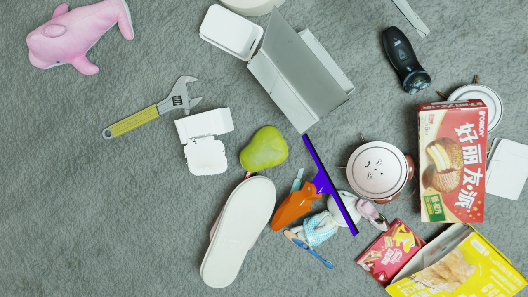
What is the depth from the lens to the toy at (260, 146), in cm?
82.0
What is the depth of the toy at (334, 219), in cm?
80.9
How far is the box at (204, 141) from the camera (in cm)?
80.8
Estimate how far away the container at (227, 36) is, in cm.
80.6
